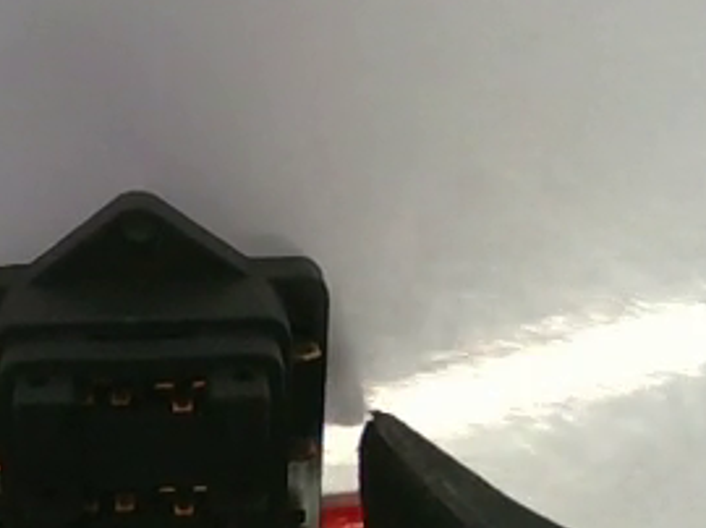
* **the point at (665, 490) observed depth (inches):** 6.9
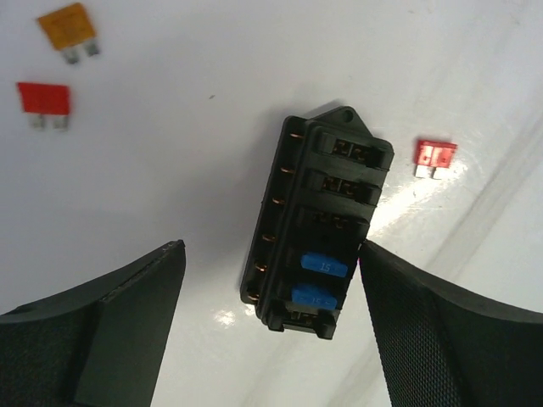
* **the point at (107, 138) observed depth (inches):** 5.8
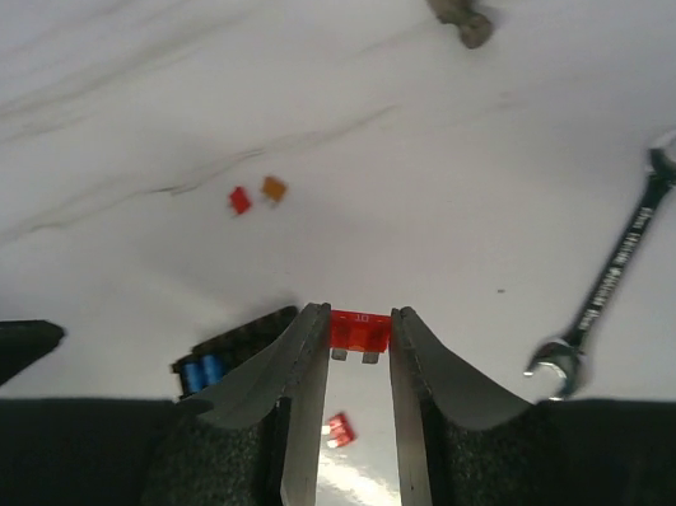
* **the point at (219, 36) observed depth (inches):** 16.0
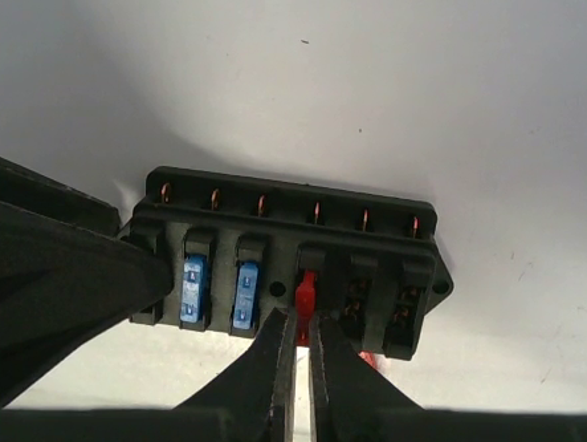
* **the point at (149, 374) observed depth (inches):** 8.0
